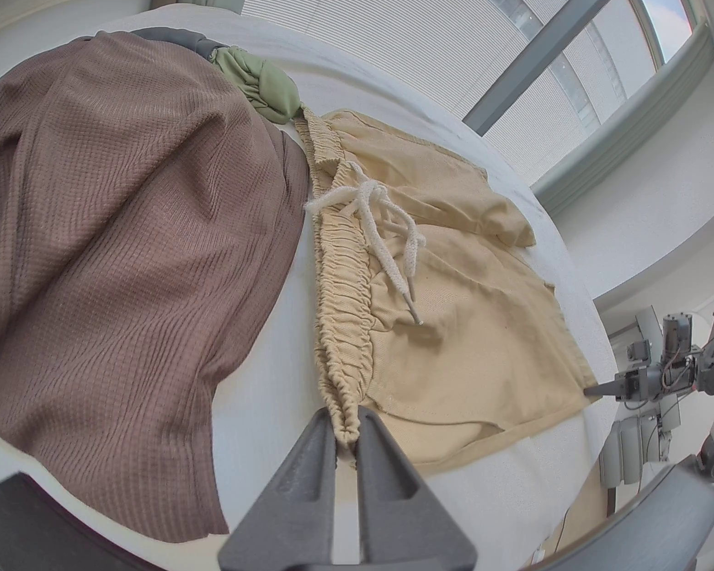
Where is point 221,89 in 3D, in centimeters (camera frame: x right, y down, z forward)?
(-10.1, -15.0, 13.0)

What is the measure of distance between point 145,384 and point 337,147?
210 mm

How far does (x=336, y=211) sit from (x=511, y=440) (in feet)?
0.790

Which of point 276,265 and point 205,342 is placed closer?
point 205,342

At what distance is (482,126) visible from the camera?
112.6 centimetres

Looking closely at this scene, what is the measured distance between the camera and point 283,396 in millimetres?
109

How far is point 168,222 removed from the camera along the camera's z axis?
0.307 feet

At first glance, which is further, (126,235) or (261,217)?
(261,217)

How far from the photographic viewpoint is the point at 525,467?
0.161 metres

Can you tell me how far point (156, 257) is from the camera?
3.34 inches

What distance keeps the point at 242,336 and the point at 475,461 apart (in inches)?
7.21

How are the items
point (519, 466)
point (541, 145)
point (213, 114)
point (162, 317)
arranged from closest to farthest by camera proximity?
point (162, 317)
point (213, 114)
point (519, 466)
point (541, 145)

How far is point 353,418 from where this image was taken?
0.072 metres

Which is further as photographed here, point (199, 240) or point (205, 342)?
point (199, 240)

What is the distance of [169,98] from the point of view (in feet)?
0.319

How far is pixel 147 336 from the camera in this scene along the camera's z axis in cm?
6.8

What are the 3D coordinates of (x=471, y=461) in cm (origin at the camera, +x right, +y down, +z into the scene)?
(8.5, 12.8, 14.0)

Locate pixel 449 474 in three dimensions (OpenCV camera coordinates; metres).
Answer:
(0.063, 0.126, 0.127)

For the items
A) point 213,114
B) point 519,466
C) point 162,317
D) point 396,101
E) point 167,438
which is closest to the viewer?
point 167,438

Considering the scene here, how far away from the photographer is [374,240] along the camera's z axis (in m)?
0.138

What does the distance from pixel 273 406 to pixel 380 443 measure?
0.063 metres

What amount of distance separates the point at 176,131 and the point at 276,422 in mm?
157

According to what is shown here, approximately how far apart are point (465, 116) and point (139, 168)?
165.7cm
